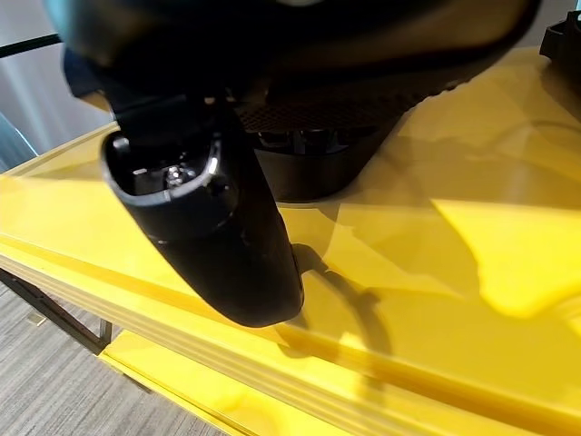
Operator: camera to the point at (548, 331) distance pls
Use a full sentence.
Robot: In camera coordinates, the point at (548, 331) has a depth of 9.6 cm.
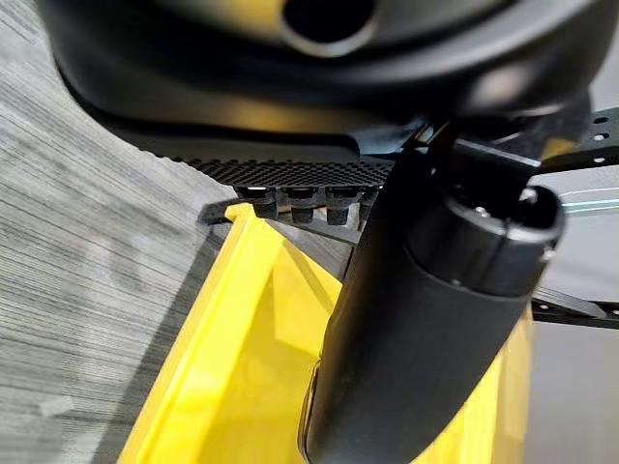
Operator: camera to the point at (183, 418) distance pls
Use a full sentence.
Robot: In camera coordinates, the point at (183, 418) has a depth of 44.0 cm.
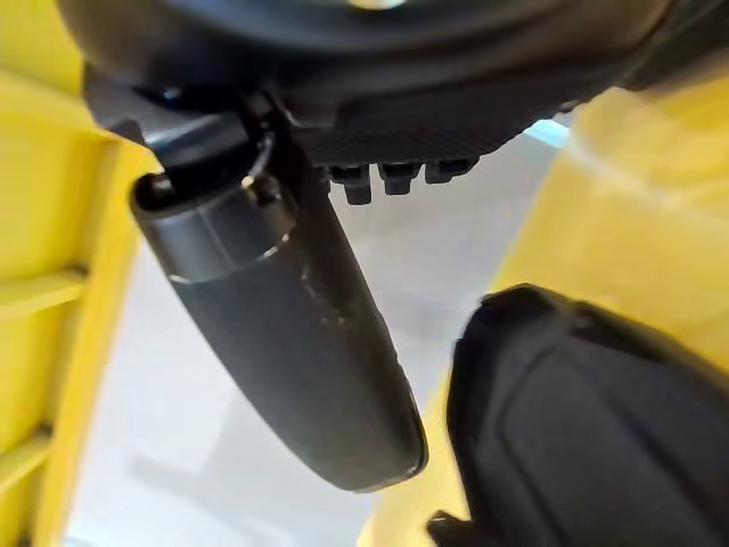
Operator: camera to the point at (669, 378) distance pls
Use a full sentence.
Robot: In camera coordinates, the point at (669, 378) has a depth of 11.4 cm.
